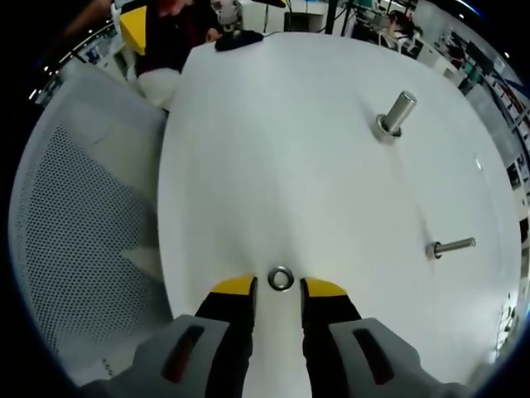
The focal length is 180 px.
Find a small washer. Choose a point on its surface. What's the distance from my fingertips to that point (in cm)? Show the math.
Where the fingertips would meet: pixel (275, 284), depth ≈ 12.5 cm
Small washer: pixel (281, 279), depth ≈ 11.9 cm
Ahead = object depth - fingertip depth = 11.9 - 12.5 = -0.6 cm
Right of the fingertips ≈ 0.4 cm
Down from the fingertips ≈ -0.7 cm
Distance = √(ahead² + right² + down²) = √((-0.6)² + 0.4² + (-0.7)²) = 1.0 cm
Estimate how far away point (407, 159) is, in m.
0.151
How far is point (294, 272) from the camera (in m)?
0.120
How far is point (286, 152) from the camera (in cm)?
15.3
